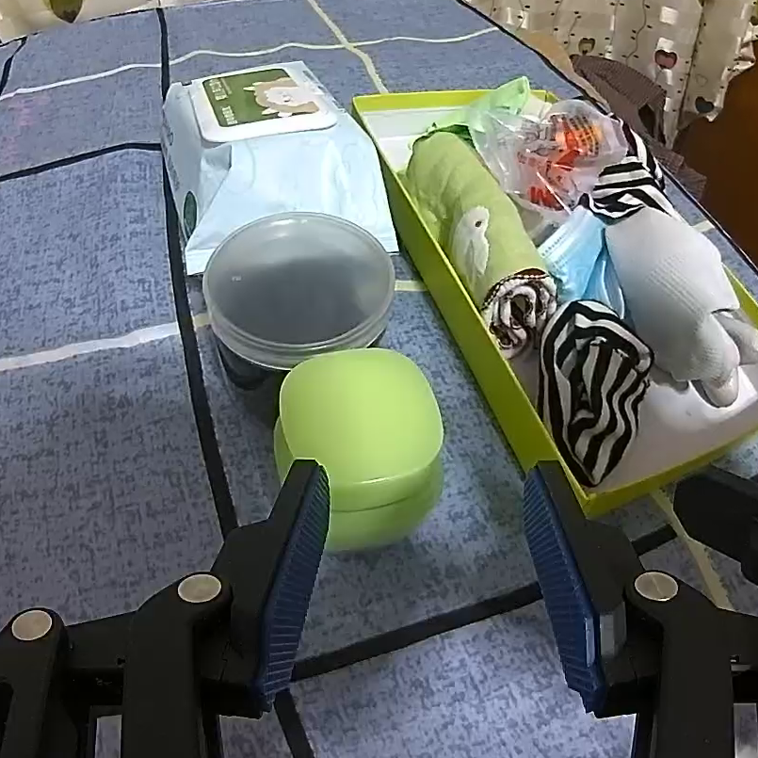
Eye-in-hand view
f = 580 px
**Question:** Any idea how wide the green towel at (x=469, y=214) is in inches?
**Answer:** 1.4 inches

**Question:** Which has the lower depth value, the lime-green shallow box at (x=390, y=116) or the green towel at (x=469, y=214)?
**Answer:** The green towel

